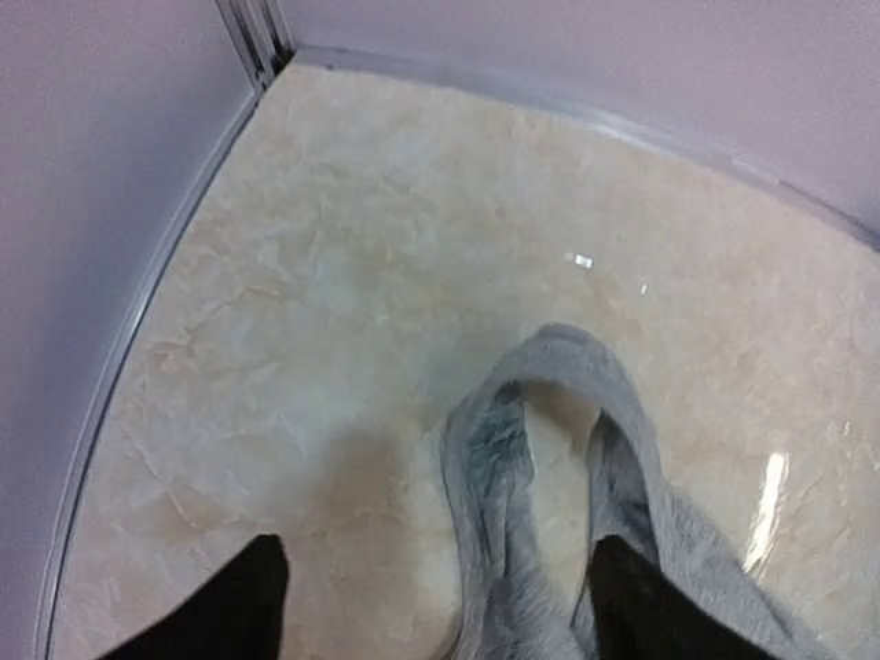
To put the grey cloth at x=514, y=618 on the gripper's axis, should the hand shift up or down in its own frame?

down

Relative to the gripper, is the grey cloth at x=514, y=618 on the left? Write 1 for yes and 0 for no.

0

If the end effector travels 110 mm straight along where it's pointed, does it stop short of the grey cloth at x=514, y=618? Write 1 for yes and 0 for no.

0

